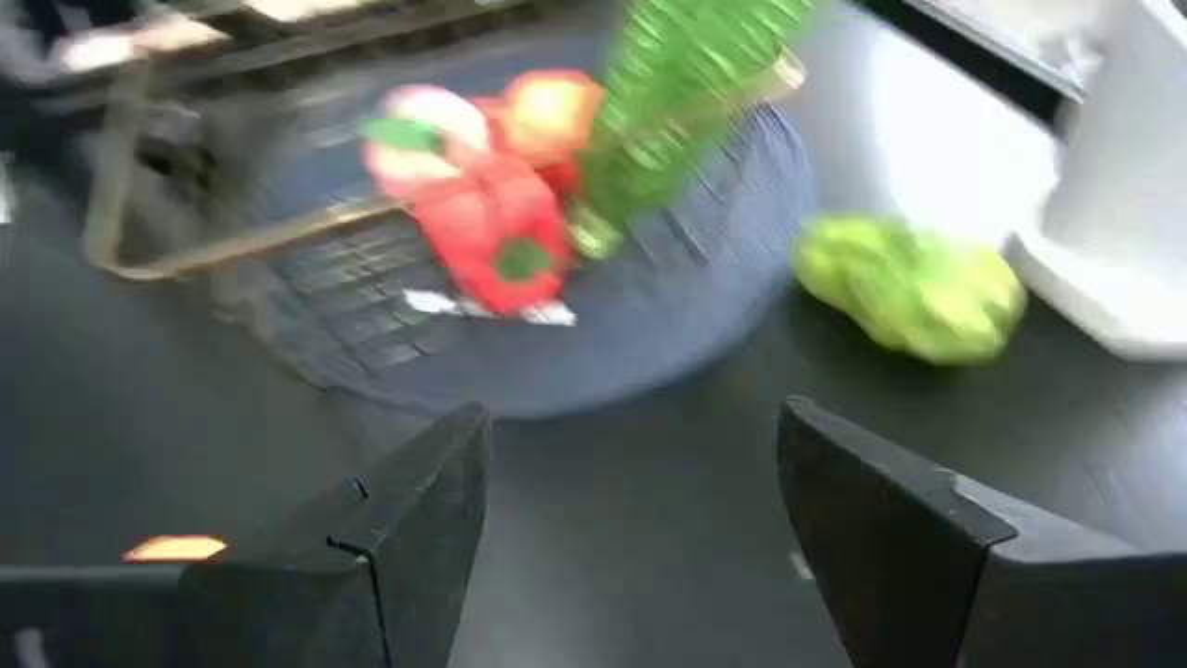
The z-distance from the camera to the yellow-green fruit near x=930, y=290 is 26.6 cm.
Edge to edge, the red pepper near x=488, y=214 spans 6.6 cm.
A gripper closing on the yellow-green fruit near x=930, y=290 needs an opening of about 5.6 cm.
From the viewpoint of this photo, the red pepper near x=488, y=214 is 29.7 cm away.
